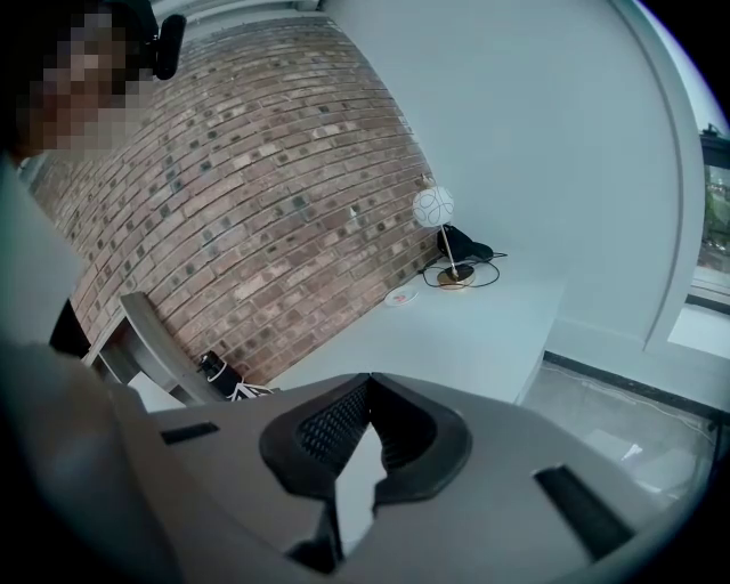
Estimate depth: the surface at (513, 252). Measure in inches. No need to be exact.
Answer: 24 in.
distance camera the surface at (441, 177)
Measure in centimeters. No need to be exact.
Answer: 78 cm.
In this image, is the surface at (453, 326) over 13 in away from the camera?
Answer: Yes.
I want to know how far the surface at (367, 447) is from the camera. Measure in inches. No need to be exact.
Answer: 10 in.
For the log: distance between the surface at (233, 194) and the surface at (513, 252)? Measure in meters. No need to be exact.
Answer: 1.10 m.
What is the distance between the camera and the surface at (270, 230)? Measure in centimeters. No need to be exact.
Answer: 54 cm.
